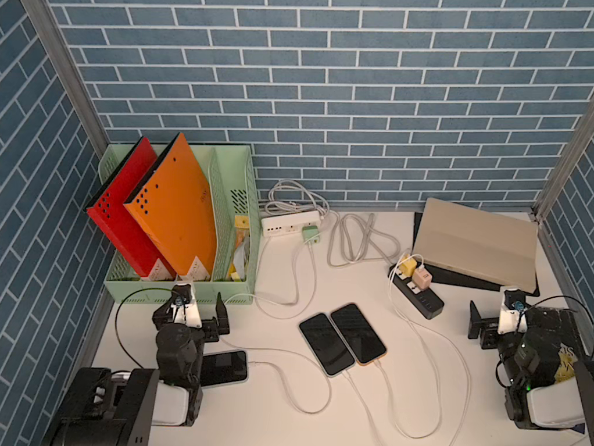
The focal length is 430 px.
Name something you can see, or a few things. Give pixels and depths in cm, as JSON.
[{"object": "green file organizer", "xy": [113, 158], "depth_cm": 100.2}, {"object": "red folder", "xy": [110, 209], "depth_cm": 84.0}]
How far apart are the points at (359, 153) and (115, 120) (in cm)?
61.3
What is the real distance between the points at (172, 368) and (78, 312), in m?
0.450
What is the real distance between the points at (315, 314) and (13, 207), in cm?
63.5
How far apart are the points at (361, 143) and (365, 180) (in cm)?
12.2
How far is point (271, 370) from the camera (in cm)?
93.0
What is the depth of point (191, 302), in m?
0.785
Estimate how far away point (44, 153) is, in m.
0.874
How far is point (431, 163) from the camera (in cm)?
114.6
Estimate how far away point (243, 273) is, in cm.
106.5
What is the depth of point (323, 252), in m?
1.139
